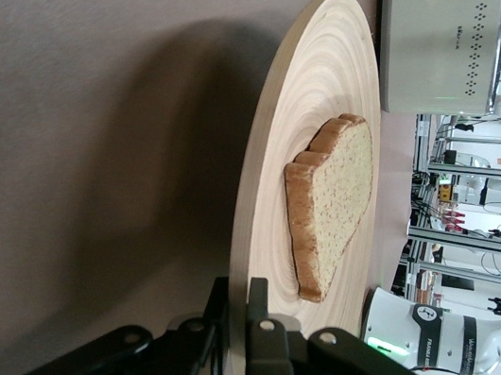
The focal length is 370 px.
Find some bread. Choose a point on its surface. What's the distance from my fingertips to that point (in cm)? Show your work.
Where the fingertips would meet: pixel (239, 313), depth ≈ 16.4 cm
Bread: pixel (336, 199), depth ≈ 25.3 cm
Ahead = object depth - fingertip depth = 25.3 - 16.4 = 8.9 cm
Right of the fingertips ≈ 6.1 cm
Down from the fingertips ≈ -4.5 cm
Distance = √(ahead² + right² + down²) = √(8.9² + 6.1² + (-4.5)²) = 11.7 cm
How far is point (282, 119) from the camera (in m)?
0.181
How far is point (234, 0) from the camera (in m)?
0.235
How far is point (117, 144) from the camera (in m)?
0.167
